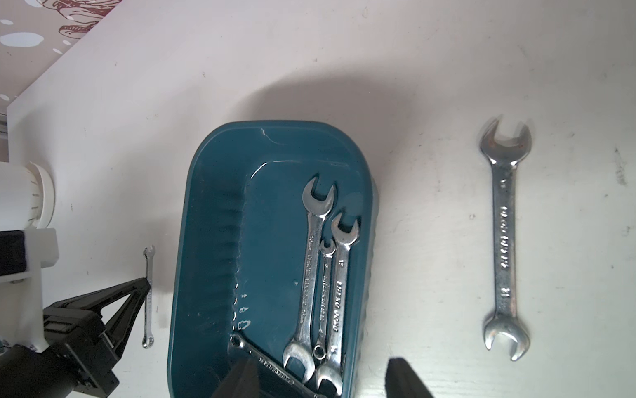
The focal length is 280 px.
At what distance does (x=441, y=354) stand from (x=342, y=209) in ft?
0.42

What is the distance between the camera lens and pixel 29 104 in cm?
53.8

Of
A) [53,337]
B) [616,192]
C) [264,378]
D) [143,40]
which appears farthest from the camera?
[143,40]

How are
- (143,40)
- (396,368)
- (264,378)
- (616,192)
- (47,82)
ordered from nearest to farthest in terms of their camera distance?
1. (396,368)
2. (616,192)
3. (264,378)
4. (143,40)
5. (47,82)

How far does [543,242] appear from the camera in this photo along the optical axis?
0.603 ft

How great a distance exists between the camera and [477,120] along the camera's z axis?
208 millimetres

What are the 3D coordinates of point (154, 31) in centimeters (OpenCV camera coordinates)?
(-22.4, -21.2, 38.8)

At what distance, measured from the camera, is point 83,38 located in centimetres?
46.8

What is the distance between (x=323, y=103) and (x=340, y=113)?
2.0 centimetres

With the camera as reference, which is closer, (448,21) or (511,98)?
(511,98)

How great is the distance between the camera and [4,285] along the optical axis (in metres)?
0.20

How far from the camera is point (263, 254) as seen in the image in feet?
0.91

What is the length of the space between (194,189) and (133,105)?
0.25m

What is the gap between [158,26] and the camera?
385 mm

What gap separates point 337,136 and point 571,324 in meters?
0.19

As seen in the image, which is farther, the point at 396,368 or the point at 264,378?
the point at 264,378

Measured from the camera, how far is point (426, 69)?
0.743ft

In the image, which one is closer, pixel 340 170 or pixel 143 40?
pixel 340 170

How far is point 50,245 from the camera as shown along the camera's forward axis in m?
0.23

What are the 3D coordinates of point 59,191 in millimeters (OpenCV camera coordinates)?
(-440, -10, 470)

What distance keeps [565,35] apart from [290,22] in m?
0.23

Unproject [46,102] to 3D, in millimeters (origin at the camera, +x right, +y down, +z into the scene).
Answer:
(-492, -162, 508)

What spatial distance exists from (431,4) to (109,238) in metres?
0.47
